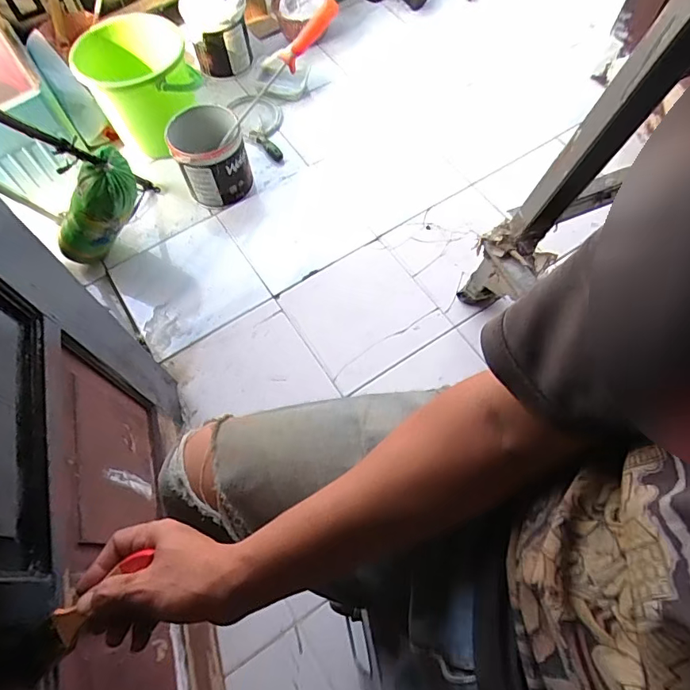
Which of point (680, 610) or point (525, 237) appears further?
point (525, 237)

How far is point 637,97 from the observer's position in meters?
0.598

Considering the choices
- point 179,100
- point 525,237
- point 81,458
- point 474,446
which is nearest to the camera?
point 474,446

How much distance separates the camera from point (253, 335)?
41.60 inches

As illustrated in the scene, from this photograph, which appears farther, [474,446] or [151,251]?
[151,251]

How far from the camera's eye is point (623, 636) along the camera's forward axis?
24.3 centimetres

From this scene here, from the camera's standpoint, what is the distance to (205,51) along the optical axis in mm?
1457

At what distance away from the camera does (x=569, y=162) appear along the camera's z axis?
0.688 metres

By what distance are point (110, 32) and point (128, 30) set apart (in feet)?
0.191

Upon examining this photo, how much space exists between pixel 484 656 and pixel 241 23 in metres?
1.610

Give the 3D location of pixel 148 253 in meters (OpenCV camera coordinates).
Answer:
(-0.514, -0.240, 1.264)

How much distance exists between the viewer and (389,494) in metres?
0.317

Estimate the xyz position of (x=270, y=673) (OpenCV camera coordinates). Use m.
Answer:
(-0.122, 0.537, 0.788)

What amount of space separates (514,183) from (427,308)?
46.0cm

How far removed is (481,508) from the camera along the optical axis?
31.4cm

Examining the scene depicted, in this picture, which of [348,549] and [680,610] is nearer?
[680,610]

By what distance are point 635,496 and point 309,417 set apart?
0.915 feet

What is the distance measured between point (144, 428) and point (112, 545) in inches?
17.65

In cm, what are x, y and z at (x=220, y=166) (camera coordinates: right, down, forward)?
(-29.8, -42.7, 115.2)

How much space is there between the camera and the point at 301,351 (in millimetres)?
1043

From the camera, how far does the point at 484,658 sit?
1.016ft

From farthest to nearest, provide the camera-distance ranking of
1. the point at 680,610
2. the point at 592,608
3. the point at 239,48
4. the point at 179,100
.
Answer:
the point at 239,48 > the point at 179,100 > the point at 592,608 > the point at 680,610

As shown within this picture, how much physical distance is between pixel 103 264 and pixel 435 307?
0.819 metres
